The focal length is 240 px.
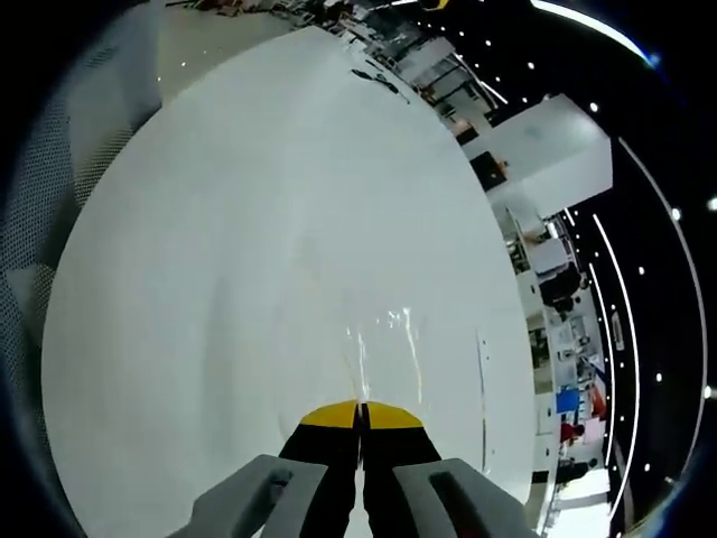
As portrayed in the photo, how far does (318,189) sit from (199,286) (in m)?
0.170

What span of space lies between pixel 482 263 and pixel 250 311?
0.578 meters

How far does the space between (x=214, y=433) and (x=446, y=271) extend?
1.303 ft

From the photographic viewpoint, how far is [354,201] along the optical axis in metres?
0.288

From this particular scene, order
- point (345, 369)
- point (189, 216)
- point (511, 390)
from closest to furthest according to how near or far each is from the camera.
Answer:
1. point (189, 216)
2. point (345, 369)
3. point (511, 390)

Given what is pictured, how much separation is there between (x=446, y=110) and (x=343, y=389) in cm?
640.6

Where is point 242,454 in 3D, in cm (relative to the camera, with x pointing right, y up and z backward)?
(-8.2, -11.6, -11.9)

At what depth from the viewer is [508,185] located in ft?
6.756

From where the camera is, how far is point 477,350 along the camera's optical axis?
0.393m

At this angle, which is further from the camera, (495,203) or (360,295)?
(495,203)

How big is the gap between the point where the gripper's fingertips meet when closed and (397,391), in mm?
121

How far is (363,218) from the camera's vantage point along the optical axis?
0.944 ft

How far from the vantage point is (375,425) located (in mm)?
79

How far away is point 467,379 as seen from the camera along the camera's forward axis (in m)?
0.339

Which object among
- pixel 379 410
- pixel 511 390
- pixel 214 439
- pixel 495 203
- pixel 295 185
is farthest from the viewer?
pixel 495 203

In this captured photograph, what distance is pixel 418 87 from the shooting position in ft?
13.491

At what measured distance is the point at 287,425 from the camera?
0.150 metres

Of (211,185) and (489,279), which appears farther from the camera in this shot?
(489,279)

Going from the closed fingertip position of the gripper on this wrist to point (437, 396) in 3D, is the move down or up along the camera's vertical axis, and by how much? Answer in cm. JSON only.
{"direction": "down", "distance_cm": 8.7}

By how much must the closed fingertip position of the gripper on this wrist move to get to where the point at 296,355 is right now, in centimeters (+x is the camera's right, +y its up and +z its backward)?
(-6.1, 0.1, -4.9)

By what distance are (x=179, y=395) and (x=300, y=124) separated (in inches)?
13.56

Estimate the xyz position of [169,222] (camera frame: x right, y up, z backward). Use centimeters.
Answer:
(-14.7, 5.0, -13.4)

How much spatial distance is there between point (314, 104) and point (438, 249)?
0.342 meters

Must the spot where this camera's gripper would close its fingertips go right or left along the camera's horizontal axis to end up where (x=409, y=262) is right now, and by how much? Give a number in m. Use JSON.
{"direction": "right", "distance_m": 0.058}

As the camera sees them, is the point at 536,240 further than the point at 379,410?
Yes

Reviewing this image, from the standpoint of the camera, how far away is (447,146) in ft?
2.937

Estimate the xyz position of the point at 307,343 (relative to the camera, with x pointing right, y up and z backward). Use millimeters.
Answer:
(-43, -46, -187)
